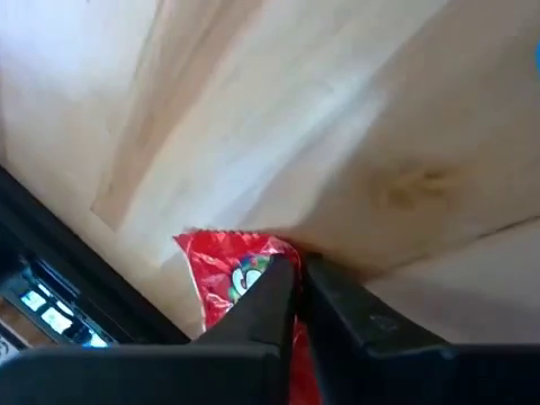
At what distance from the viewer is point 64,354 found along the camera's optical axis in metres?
0.034

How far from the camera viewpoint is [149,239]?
0.161 meters

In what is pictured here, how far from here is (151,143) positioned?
0.380 feet

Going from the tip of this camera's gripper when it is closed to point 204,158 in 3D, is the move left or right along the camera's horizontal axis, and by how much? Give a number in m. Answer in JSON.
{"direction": "left", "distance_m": 0.028}

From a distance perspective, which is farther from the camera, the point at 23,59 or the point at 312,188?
the point at 23,59

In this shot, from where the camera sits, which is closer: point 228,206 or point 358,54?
point 358,54

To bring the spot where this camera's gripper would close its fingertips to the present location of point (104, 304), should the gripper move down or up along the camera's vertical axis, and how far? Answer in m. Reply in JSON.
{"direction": "down", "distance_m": 0.038}

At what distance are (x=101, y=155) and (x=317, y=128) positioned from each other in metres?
0.093

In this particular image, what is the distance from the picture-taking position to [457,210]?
7.5 cm

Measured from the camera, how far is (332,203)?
3.60 inches

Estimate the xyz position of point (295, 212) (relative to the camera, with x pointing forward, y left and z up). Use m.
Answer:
(0.101, -0.007, -0.003)

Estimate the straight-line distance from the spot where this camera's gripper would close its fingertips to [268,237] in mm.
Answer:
13

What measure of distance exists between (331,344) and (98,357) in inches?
2.00

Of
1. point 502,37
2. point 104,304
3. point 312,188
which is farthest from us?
point 104,304

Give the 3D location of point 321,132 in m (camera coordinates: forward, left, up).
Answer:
(0.080, -0.011, 0.015)

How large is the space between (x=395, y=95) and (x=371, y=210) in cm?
2.9

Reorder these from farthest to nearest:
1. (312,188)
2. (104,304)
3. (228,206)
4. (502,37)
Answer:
(104,304) > (228,206) > (312,188) > (502,37)

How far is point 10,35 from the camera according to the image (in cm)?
11.9

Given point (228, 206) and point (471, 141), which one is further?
point (228, 206)

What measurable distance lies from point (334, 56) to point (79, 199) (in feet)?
0.497

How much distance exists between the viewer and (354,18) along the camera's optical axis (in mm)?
63

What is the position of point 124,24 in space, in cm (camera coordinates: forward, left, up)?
(9.0, 3.6, 4.4)

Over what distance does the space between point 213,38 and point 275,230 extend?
0.055 meters

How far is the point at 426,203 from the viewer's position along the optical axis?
3.06 inches

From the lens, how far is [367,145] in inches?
3.01

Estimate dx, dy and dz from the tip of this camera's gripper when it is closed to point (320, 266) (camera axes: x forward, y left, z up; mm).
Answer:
(-14, -4, 3)

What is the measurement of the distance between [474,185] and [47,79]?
0.133 m
